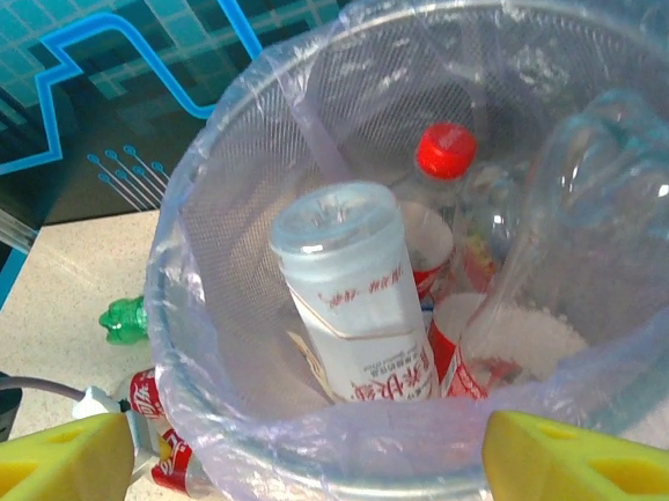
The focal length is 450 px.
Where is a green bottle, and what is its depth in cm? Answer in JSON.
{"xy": [125, 319], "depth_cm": 57.1}
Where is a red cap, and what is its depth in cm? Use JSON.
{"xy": [446, 152], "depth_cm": 24.2}
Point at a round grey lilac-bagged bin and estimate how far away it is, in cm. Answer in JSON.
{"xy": [333, 105], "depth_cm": 30.1}
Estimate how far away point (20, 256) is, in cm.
87.9
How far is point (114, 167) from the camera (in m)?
0.667
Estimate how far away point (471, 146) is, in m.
0.246
